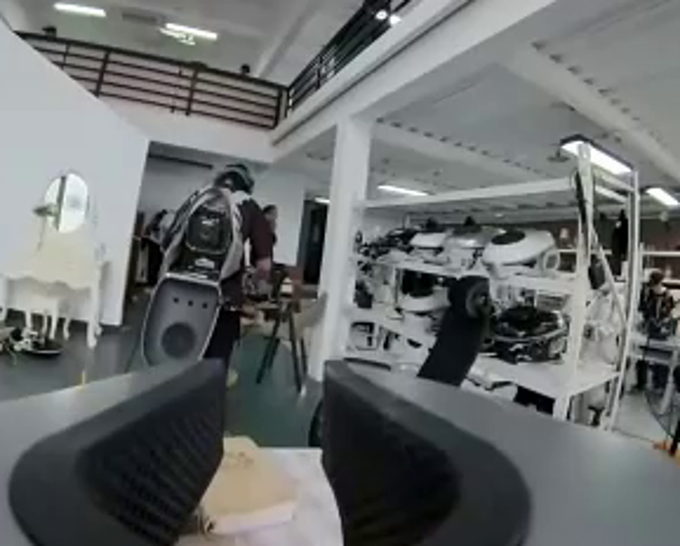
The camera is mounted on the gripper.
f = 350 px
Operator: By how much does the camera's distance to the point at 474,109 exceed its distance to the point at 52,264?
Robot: 0.48m
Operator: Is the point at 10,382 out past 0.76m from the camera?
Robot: Yes
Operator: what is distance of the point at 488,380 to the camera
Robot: 2.66m
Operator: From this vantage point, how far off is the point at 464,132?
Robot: 3.71m
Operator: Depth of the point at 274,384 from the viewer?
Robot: 2.95m
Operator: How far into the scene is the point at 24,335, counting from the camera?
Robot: 2.18m
